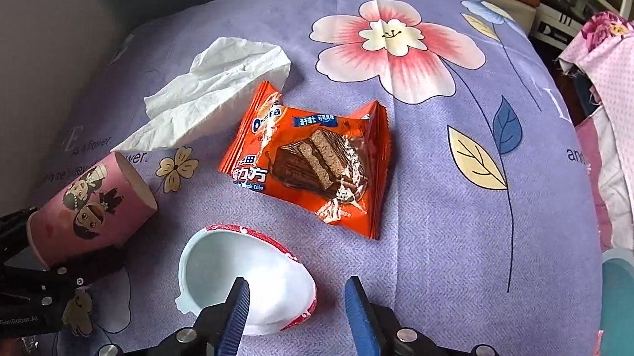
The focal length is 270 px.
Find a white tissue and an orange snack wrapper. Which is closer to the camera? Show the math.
White tissue: pixel (204, 101), depth ≈ 17.4 cm
Orange snack wrapper: pixel (320, 162), depth ≈ 13.6 cm
Depths: 13.6 < 17.4
Closer: orange snack wrapper
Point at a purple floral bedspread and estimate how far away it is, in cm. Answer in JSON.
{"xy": [486, 250], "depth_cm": 12.7}
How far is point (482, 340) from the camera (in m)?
0.11
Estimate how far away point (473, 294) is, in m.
0.12
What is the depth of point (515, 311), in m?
0.11
